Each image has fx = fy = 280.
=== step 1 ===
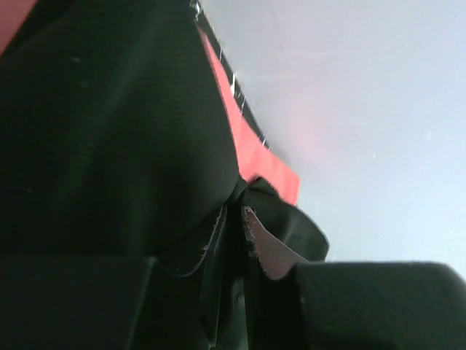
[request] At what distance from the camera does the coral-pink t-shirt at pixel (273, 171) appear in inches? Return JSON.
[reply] {"value_in": 7.6}
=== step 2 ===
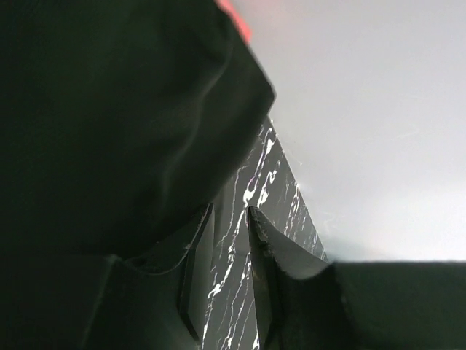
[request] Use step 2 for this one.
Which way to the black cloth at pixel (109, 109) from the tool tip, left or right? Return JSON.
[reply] {"value": "left"}
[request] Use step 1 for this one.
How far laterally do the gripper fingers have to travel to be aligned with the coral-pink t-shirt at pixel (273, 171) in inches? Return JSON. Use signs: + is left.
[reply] {"left_in": -1.1}
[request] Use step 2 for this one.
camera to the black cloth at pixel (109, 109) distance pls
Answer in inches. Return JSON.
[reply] {"value_in": 4.3}
